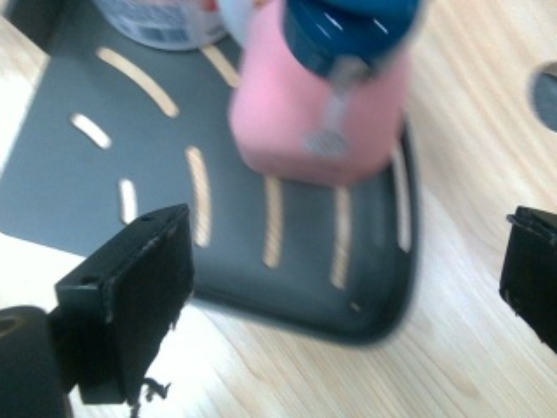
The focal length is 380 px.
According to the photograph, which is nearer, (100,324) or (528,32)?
(100,324)

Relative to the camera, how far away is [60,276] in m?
0.213

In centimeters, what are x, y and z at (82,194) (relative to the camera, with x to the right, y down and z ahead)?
(-10.6, -0.8, 21.5)

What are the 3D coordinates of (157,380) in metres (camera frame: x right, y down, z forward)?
(-0.065, 0.093, 0.210)

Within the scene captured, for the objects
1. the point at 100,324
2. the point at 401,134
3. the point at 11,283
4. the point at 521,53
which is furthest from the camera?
the point at 521,53

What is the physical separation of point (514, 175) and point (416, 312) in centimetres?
10.8

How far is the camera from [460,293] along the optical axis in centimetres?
22.0

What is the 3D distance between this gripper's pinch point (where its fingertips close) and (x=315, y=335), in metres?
0.084

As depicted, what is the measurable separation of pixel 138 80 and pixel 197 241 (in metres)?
0.098

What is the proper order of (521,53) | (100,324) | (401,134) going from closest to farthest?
(100,324)
(401,134)
(521,53)

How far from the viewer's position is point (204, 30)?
0.685 ft

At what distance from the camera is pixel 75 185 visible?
21.6 cm

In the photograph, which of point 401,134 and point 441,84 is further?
point 441,84

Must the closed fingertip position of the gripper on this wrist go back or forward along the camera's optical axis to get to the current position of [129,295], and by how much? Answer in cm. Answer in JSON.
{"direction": "back", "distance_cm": 4.3}

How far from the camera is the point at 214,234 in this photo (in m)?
0.216

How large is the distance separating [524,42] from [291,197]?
18.8 cm

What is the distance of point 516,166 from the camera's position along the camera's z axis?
0.228 metres

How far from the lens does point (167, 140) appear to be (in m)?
0.220

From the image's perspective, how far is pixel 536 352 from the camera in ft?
0.717

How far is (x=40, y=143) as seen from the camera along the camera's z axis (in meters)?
0.217

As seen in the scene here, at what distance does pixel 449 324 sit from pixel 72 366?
209mm

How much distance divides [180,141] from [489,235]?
194 mm

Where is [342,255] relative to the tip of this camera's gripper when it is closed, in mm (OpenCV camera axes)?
(19, 20, 106)

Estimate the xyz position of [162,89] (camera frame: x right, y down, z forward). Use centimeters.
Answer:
(-6.6, -6.9, 22.3)

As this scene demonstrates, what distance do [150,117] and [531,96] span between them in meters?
0.239

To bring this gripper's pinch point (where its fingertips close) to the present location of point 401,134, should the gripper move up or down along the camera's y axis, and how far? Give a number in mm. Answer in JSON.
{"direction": "up", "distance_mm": 44}

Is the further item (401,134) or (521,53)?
(521,53)
